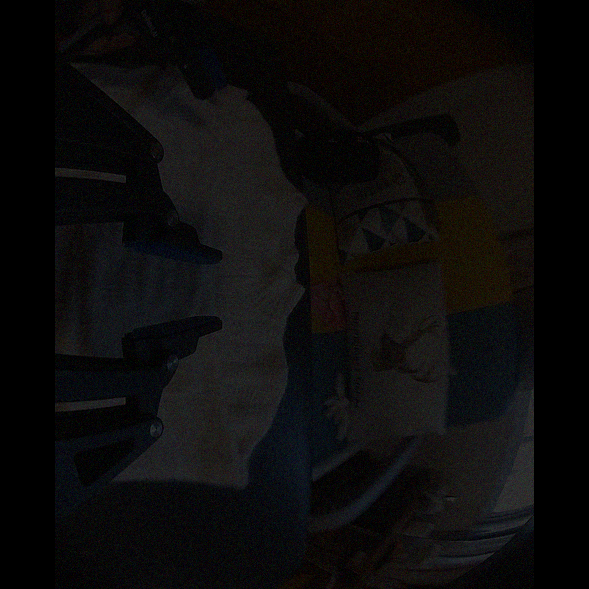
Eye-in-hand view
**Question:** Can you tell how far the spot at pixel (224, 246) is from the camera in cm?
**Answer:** 20.4 cm

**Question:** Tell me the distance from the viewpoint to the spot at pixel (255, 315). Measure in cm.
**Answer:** 21.4 cm

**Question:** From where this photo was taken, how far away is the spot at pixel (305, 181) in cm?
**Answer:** 69.9 cm

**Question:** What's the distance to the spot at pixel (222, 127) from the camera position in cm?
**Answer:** 20.5 cm

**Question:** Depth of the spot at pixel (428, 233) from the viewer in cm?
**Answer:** 54.6 cm

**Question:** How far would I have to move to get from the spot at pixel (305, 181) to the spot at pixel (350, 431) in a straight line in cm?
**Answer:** 80.7 cm

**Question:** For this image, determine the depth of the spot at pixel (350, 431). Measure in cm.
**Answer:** 55.0 cm

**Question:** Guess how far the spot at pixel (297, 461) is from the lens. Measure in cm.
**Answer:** 22.3 cm

